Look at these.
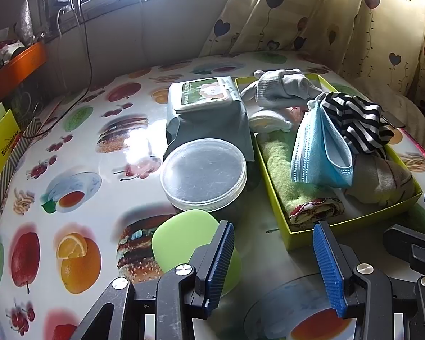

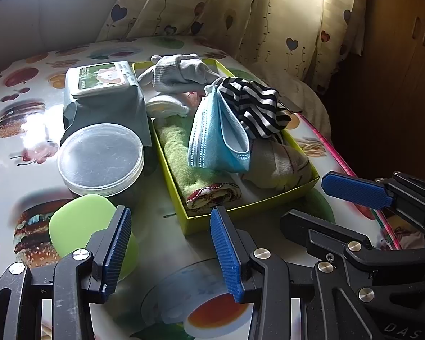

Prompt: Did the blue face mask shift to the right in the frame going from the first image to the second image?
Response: no

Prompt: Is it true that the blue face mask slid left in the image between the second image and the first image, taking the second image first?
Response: no

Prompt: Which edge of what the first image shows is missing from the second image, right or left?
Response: left

